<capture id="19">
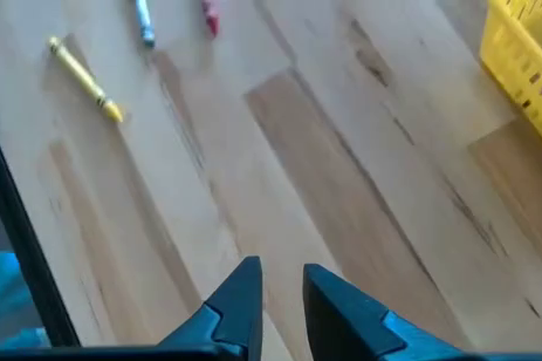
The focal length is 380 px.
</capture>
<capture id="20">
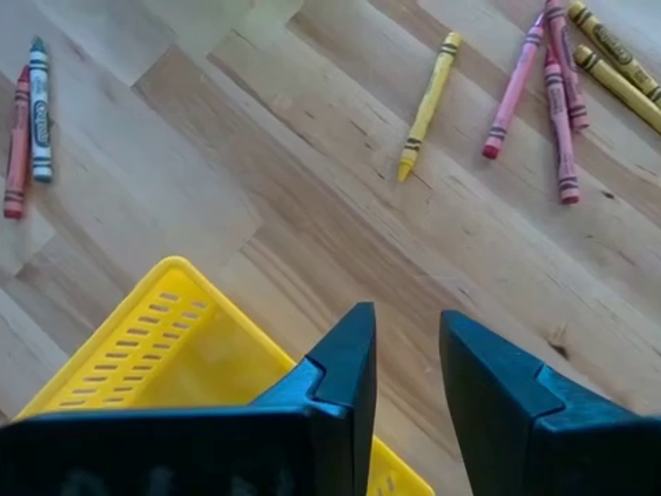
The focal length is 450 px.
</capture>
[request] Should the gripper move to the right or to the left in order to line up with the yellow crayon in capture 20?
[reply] Right
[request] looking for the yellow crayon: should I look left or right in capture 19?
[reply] Left
